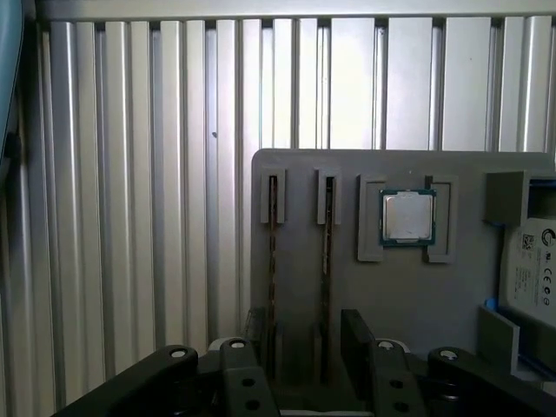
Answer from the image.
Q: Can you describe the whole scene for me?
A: A grey fixture sits on a ridged, silvery metal surface and holds several computer parts, including a square processor and two thin upright boards in slots. A white-labelled, boxy device is partly visible at the right edge. Black gripper parts show along the bottom of the view.
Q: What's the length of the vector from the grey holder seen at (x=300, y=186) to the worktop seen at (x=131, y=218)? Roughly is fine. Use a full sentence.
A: Measured in 3D, the distance from the grey holder seen at (x=300, y=186) to the worktop seen at (x=131, y=218) is 125 mm.
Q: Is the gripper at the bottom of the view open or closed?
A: It looks open
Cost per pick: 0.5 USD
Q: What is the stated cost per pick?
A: 0.5 USD
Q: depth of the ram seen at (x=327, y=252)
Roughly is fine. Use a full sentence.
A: The camera sees the ram seen at (x=327, y=252) at a depth of 235 mm.
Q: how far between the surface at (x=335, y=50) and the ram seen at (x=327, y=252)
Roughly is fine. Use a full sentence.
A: Between the surface at (x=335, y=50) and the ram seen at (x=327, y=252), the distance is 140 mm.
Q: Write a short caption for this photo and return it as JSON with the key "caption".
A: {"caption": "Computer parts held in a grey fixture on a ridged metal surface"}
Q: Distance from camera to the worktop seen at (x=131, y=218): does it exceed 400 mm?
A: No.
